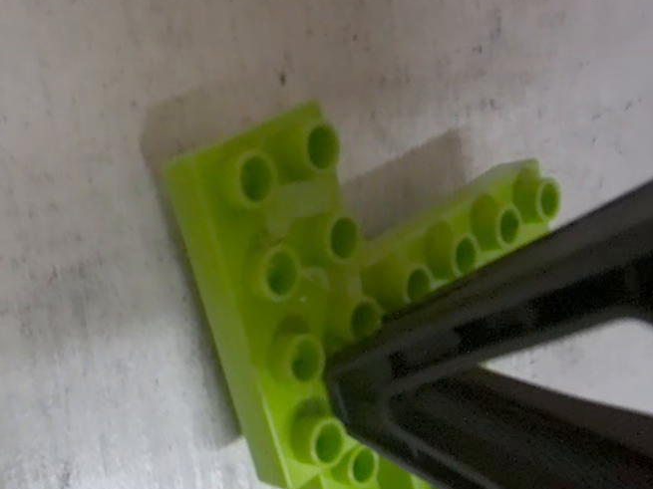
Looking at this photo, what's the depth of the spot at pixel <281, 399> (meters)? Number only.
0.132
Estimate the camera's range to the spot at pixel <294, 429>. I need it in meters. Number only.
0.133
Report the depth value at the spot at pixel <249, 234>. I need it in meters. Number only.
0.130
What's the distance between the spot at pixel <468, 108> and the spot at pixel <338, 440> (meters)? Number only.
0.097
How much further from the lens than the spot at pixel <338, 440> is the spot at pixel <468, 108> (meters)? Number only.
0.064
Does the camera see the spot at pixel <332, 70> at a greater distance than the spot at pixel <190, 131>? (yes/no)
yes
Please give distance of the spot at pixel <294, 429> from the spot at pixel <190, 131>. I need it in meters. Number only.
0.059
